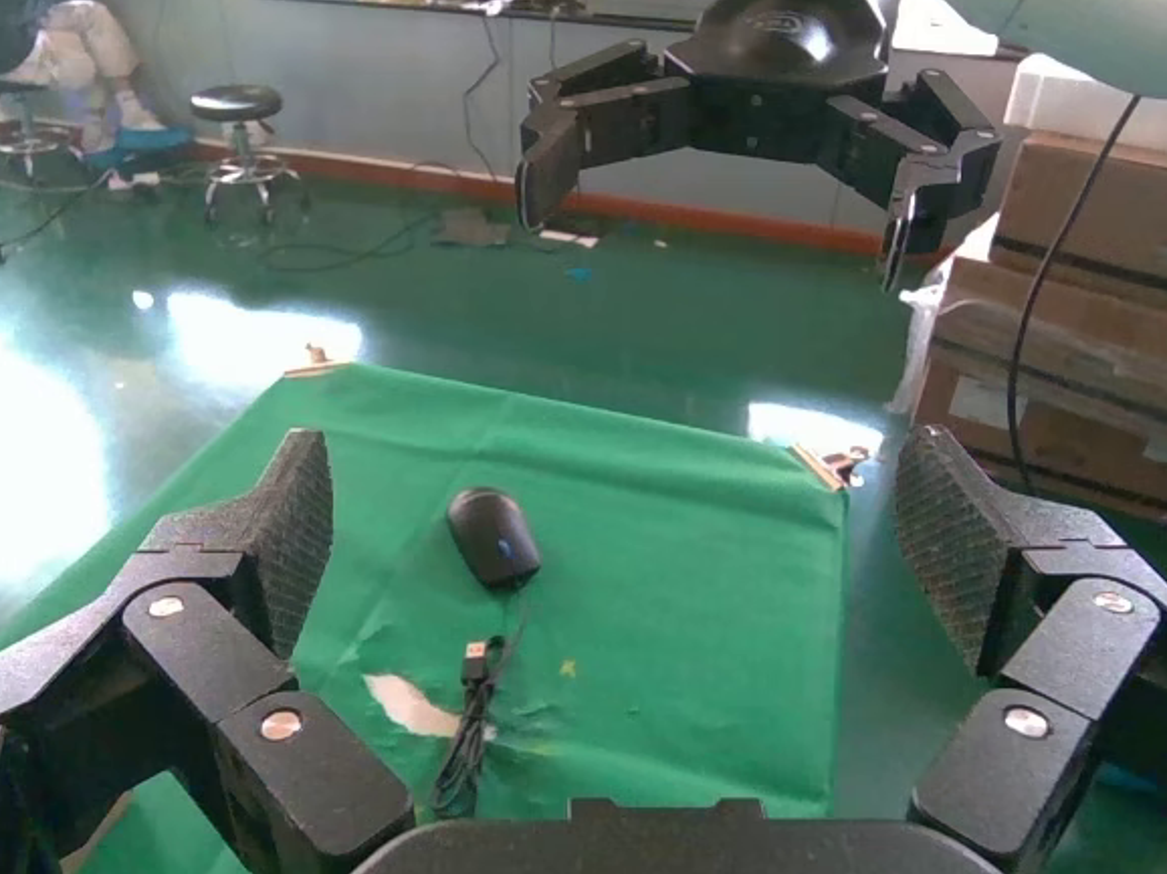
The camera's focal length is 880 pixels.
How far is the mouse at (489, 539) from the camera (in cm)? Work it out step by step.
Actual span ≈ 5.8 cm
Edge pixels: (460, 554), (527, 521)
Span in the image = sqrt((527 - 460)^2 + (554 - 521)^2) = 75 px
Depth = focal length * actual span / span in the image = 880 * 5.8 / 75 = 68.1 cm
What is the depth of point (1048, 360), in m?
1.19
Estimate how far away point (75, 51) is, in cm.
245.3
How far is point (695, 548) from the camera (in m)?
0.72
